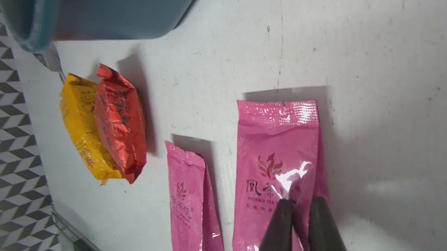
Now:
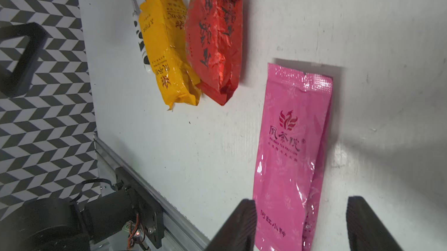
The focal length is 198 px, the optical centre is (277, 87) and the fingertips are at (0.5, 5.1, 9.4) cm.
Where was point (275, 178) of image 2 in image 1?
[180, 243]
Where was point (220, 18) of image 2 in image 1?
[113, 112]
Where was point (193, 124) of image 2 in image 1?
[128, 193]
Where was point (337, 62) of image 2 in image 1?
[210, 137]
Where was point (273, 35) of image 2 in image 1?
[167, 114]
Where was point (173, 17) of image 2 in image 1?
[88, 103]
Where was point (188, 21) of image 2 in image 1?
[96, 111]
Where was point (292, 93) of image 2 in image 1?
[183, 166]
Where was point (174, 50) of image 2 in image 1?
[91, 134]
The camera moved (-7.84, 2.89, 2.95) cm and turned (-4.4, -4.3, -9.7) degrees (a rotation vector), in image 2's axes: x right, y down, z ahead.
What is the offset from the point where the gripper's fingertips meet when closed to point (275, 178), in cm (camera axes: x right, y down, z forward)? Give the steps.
In image 1: (180, 243)
Lens distortion: small
With the camera's turn undone = (180, 243) rotated by (4.4, 4.3, 9.7) degrees = (181, 199)
Disparity in x = 181 - 275 = -94 px
Pixels from centre = 181 - 277 = -96 px
Depth = (focal length × move right - pixels from centre × move ahead) / disparity = (198 × (-7.84) - (-96) × 2.95) / (-94) = (-1552.32 - (-283.2)) / (-94) = -1269.12 / (-94) = 13.5 cm
Right of the camera ≈ -0.2 cm
Down from the camera ≈ 5.8 cm
Offset = (right, down, depth) - fingertips = (-0.2, 5.8, 13.5) - (0.5, 5.1, 9.4) = (-0.7, 0.7, 4.1) cm
Between the fingers? no
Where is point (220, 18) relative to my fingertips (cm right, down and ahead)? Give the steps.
In image 1: (113, 112)
Lens distortion: small
With the camera's turn undone = (113, 112) rotated by (4.4, 4.3, 9.7) degrees = (136, 71)
Disparity in x = 136 - 220 = -84 px
Pixels from centre = 136 - 277 = -141 px
Depth = (focal length × move right - pixels from centre × move ahead) / disparity = (198 × (-7.84) - (-141) × 2.95) / (-84) = (-1552.32 - (-415.95)) / (-84) = -1136.37 / (-84) = 13.5 cm
Right of the camera ≈ -3.9 cm
Down from the camera ≈ -4.4 cm
Offset = (right, down, depth) - fingertips = (-3.9, -4.4, 13.5) - (0.5, 5.1, 9.4) = (-4.4, -9.5, 4.1) cm
Between the fingers? no
